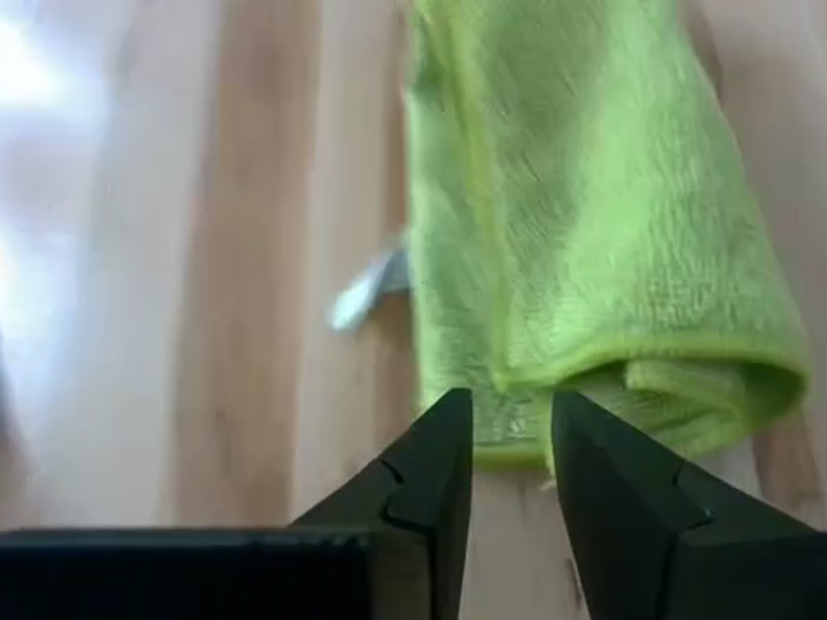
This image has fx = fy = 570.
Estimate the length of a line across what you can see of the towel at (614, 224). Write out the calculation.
True size ≈ 9.6 cm
Edge pixels: (409, 236), (757, 216)
Size in the image = √((757 - 409)² + (236 - 216)²) = 349 px
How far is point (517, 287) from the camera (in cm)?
14.8
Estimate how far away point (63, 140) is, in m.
0.219
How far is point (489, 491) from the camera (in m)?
0.161
